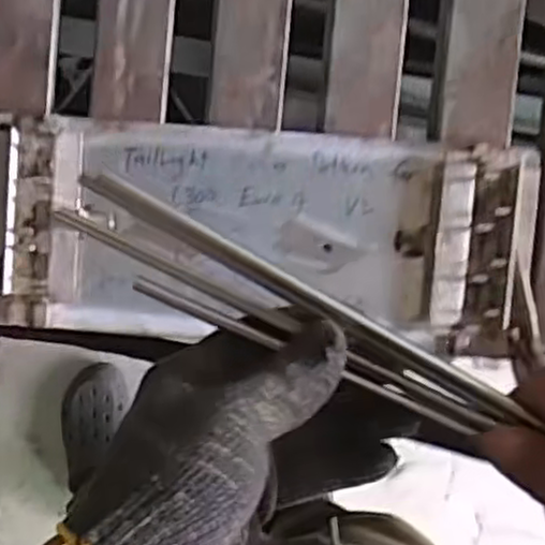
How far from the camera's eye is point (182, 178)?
532mm

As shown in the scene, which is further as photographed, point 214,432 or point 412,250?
point 412,250

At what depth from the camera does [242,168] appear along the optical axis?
0.538m

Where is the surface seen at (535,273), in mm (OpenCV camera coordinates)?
(173, 2, 559)

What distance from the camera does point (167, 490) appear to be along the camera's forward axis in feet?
1.031

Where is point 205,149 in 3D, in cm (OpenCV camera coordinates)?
(-4.5, -7.9, 53.6)

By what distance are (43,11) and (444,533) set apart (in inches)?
44.16

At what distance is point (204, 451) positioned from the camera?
1.058 feet

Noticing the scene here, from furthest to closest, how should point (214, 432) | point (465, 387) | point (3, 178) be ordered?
point (3, 178) > point (465, 387) > point (214, 432)

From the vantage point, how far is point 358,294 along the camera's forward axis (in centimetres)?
54.6

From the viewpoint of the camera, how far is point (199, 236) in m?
0.372

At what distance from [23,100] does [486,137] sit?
0.305 m

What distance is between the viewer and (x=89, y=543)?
0.306m

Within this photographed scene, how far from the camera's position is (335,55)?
0.549 m

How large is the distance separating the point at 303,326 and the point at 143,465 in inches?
4.08

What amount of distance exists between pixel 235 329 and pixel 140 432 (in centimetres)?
7.3

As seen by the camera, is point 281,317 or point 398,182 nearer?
point 281,317

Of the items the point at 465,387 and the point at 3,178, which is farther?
the point at 3,178

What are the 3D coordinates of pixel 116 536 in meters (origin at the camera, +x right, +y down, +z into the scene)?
(-0.062, 0.106, 0.309)

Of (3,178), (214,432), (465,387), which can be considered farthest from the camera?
(3,178)

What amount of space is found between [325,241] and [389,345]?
0.571ft

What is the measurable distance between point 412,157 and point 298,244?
0.092 metres

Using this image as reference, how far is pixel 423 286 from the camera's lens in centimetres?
54.8
